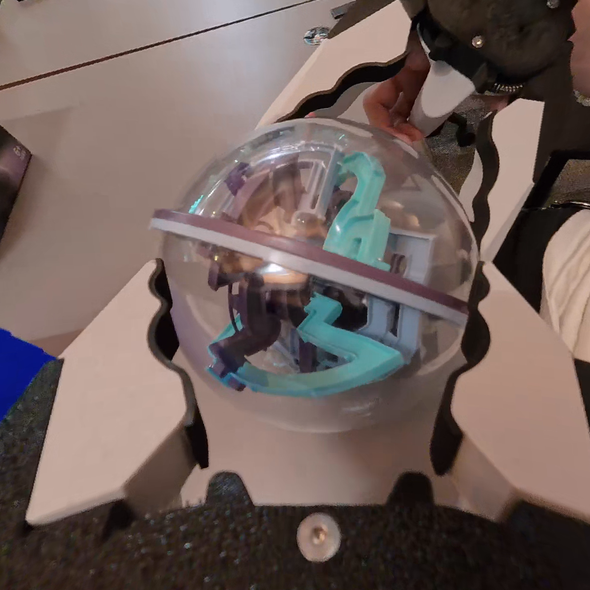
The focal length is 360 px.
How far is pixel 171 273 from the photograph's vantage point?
0.14 meters

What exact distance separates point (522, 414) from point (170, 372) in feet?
0.25

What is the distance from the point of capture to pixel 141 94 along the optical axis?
45.3cm

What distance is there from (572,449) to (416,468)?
17.6 cm

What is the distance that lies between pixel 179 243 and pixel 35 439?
82 millimetres

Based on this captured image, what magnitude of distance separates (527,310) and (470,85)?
15.8cm

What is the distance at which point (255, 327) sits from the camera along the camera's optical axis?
13.0cm

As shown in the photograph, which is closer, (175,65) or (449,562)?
(449,562)

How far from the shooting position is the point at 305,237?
0.416 feet

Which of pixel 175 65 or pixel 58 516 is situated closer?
pixel 58 516

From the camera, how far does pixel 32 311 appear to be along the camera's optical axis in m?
0.34

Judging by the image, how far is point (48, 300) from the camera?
0.34 meters

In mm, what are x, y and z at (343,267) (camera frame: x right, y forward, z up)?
(16, 109, 9)

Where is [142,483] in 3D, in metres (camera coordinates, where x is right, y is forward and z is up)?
(-0.025, 0.063, -0.032)

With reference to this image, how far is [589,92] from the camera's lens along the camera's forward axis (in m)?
0.26

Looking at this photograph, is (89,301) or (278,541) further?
(89,301)

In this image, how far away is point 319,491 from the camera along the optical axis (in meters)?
0.23
